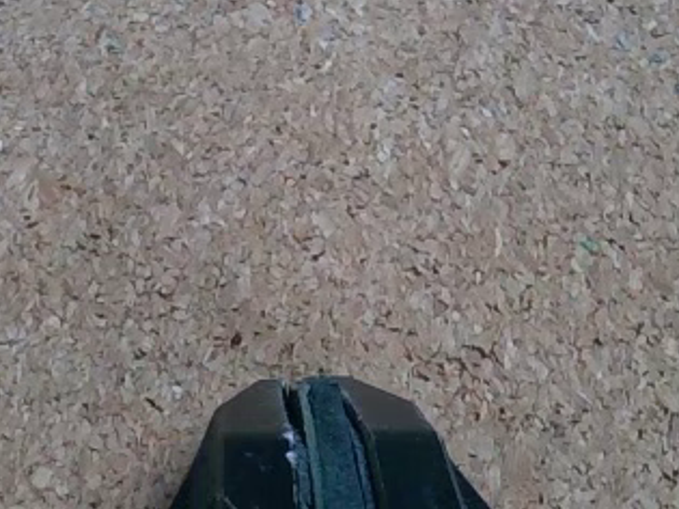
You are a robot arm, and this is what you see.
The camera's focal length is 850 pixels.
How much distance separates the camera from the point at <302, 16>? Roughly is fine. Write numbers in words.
thirteen centimetres
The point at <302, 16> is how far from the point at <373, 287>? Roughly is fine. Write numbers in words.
five centimetres
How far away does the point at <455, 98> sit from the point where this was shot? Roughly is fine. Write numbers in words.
thirteen centimetres
